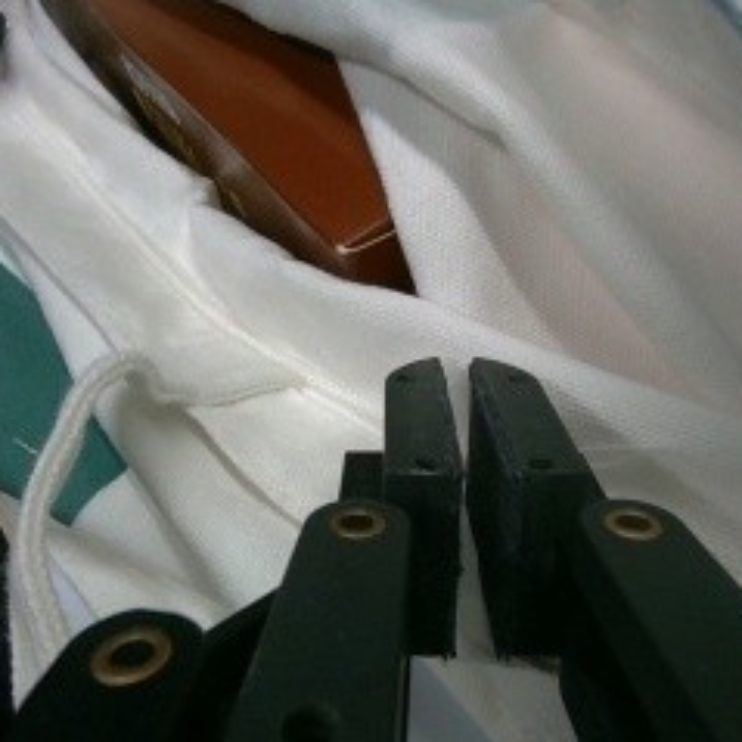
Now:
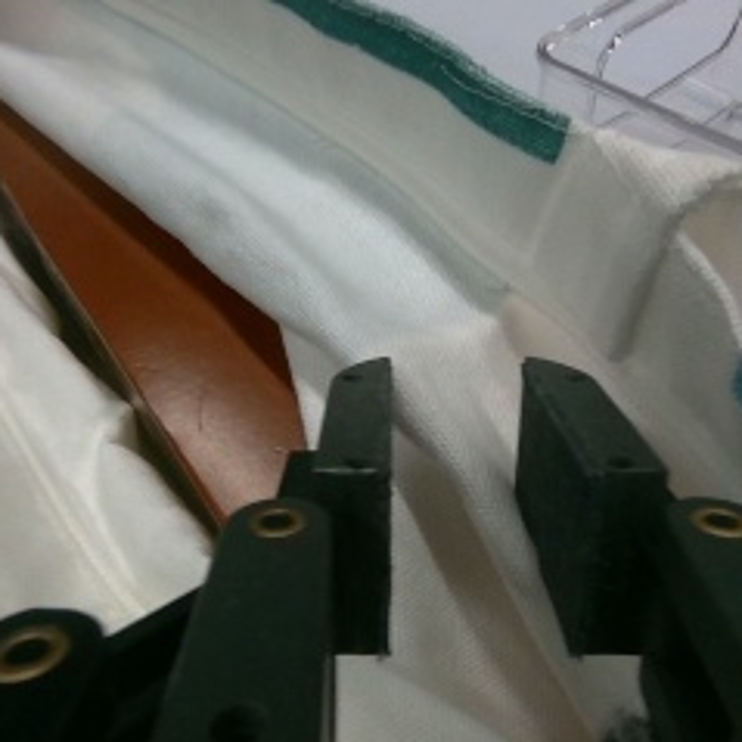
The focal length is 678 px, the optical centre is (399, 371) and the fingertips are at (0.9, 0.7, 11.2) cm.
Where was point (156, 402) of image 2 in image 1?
[244, 151]
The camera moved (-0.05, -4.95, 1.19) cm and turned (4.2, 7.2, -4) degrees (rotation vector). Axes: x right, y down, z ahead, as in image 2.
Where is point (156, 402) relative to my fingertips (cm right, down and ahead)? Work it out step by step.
Same point in image 1: (244, 151)
Lens distortion: small
Without the rotation = (244, 151) rotated by (-4.2, -7.2, 4) degrees = (170, 185)
Disparity in y = 185 − 402 = -217 px
Pixels from centre = 185 − 371 = -186 px
Depth = (focal length × move down − pixels from centre × move ahead) / disparity = (678 × (-4.95) − (-186) × 1.19) / (-217) = (-3356.1 − (-221.34)) / (-217) = -3134.76 / (-217) = 14.4 cm
Right of the camera = (x − centre x) × depth / focal length = (156 − 399) × 14.4 / 678 = -5.2 cm
Down from the camera = (y − centre y) × depth / focal length = (402 − 371) × 14.4 / 678 = 0.7 cm
From the fingertips = (right, down, depth) − fingertips = (-5.2, 0.7, 14.4) − (0.9, 0.7, 11.2) = (-6.1, 0.0, 3.2) cm
Between the fingers? no
